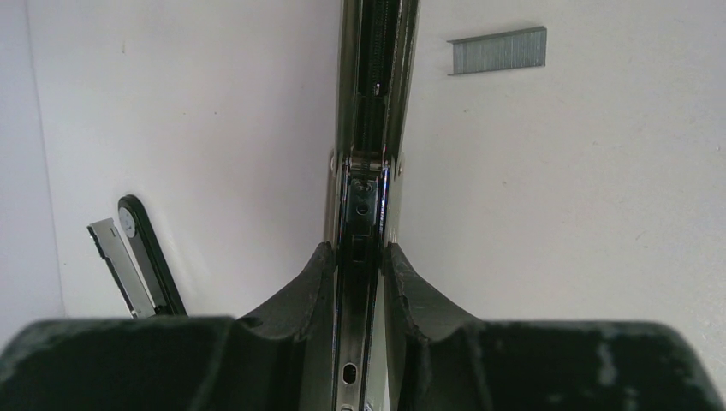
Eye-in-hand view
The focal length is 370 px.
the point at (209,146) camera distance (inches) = 10
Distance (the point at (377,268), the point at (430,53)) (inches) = 4
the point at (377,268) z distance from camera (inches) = 5
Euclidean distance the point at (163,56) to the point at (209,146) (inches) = 3
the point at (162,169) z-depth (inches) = 11
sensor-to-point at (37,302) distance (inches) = 20
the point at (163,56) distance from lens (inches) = 10
